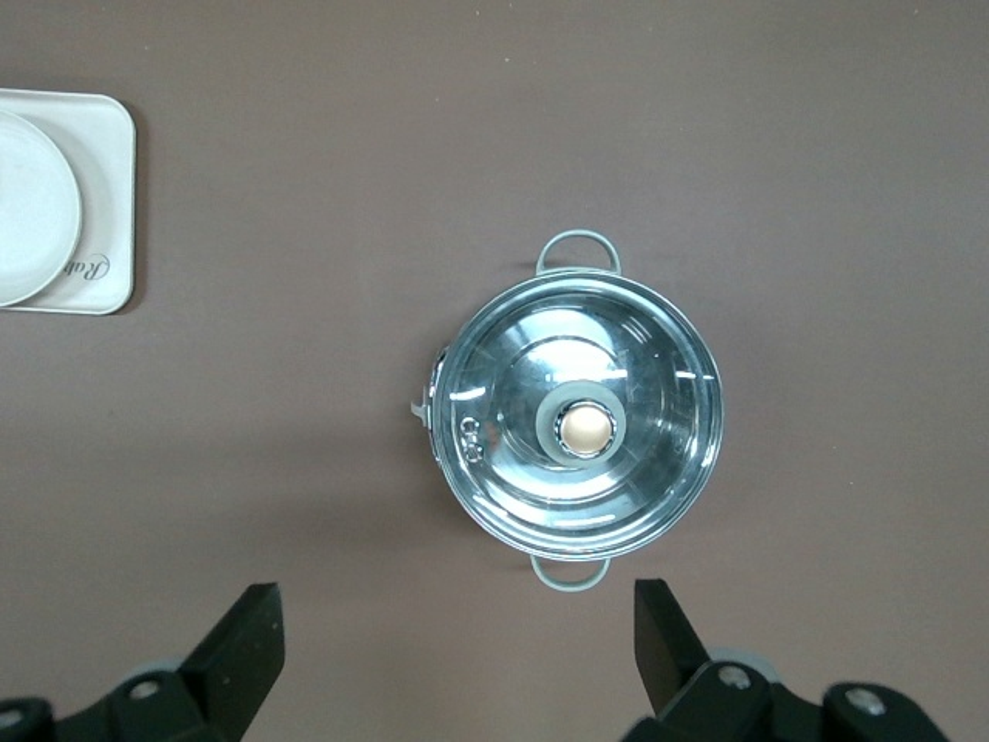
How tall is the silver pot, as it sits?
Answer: approximately 175 mm
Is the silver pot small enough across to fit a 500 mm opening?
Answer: yes
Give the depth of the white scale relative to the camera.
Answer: approximately 606 mm
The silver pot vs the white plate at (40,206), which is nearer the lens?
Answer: the silver pot
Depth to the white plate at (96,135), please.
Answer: approximately 602 mm
